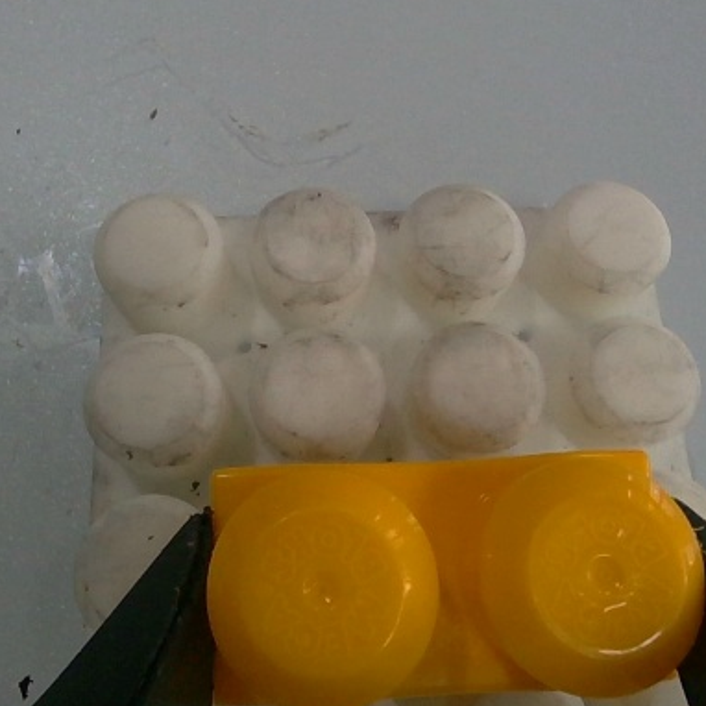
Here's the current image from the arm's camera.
length (the yellow block): 5.4 centimetres
breadth of the yellow block: 2.6 centimetres
the yellow block distance from viewpoint: 7.7 centimetres
